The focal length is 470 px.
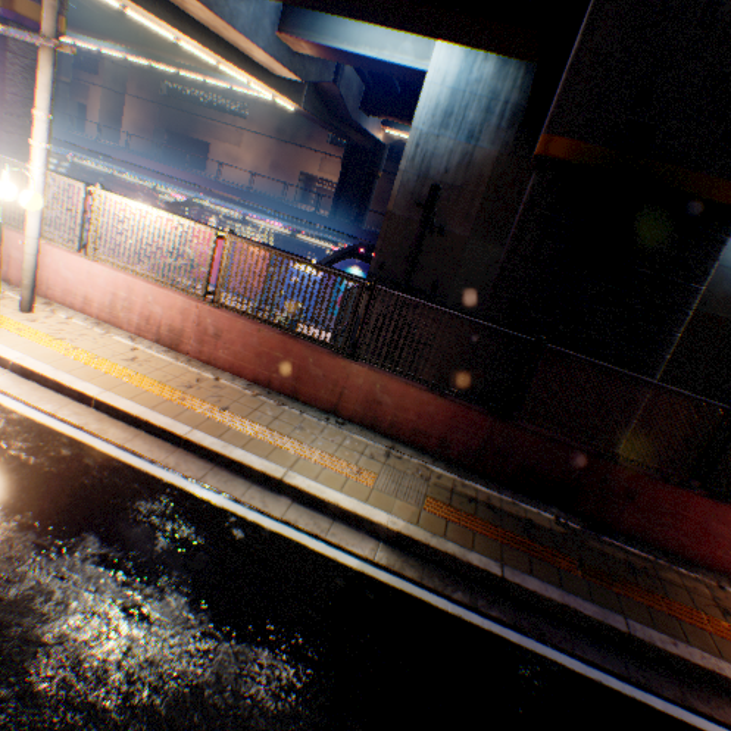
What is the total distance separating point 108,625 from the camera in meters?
3.83

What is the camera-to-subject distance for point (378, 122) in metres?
31.3

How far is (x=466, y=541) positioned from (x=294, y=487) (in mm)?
2158

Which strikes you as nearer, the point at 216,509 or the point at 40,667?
the point at 40,667

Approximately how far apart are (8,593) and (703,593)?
762 cm

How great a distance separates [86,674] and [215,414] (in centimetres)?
354

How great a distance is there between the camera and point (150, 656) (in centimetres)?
372

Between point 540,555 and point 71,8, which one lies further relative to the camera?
point 71,8

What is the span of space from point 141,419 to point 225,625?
9.96ft

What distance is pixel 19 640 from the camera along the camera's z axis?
3546 millimetres

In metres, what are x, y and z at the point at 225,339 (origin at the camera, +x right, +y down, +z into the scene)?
(-2.32, -0.46, 7.75)

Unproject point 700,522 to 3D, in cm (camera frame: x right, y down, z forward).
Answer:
(458, 213, 659)

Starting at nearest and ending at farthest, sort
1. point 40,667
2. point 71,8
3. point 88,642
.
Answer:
point 40,667
point 88,642
point 71,8

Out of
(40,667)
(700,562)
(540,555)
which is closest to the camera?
(40,667)

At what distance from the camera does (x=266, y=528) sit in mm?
5283

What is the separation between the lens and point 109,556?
4388 millimetres

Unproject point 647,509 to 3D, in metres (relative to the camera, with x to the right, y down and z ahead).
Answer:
(3.94, 1.99, 6.72)

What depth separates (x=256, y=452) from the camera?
6.16 m

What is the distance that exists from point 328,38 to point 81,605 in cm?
1846

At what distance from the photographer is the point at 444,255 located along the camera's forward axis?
56.6ft

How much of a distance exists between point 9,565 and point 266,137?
53.9 meters

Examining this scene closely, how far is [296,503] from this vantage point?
577cm

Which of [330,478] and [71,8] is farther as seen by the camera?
[71,8]
